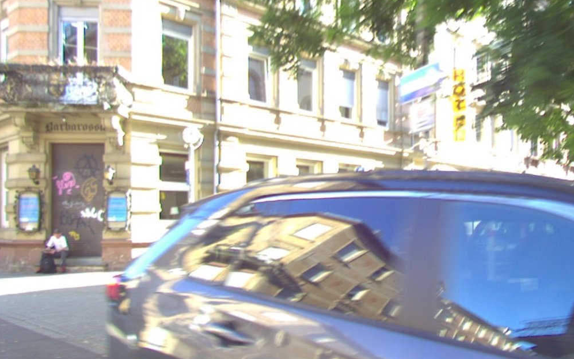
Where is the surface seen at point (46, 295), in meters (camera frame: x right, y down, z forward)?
(-4.24, 2.04, 10.77)

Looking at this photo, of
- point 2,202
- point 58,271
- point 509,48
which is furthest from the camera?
point 2,202

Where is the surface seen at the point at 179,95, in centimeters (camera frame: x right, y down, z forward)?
(-308, -237, 1755)

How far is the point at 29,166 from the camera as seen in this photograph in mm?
16492

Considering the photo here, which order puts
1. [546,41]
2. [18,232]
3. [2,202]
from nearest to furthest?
[546,41] → [18,232] → [2,202]

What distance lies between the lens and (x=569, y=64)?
138 inches

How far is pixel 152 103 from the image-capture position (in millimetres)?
16891

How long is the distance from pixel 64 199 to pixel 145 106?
3.35 meters

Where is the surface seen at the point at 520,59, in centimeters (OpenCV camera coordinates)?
(157, -79, 375)

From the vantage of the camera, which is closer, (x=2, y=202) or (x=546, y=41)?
(x=546, y=41)

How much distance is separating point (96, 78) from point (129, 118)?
4.64 feet

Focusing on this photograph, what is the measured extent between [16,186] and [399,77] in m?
13.6

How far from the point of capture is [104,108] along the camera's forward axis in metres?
15.7

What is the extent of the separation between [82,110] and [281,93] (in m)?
6.73

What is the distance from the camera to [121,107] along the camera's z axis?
1585 cm

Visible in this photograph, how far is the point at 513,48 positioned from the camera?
3.79m

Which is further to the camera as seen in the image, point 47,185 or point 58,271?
point 47,185

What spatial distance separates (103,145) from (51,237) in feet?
9.04

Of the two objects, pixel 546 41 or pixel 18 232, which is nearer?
pixel 546 41

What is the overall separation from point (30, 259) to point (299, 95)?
11323 mm

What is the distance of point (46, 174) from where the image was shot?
16.6m

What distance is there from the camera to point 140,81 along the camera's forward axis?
16.8m

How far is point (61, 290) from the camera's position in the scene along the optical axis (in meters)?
11.4
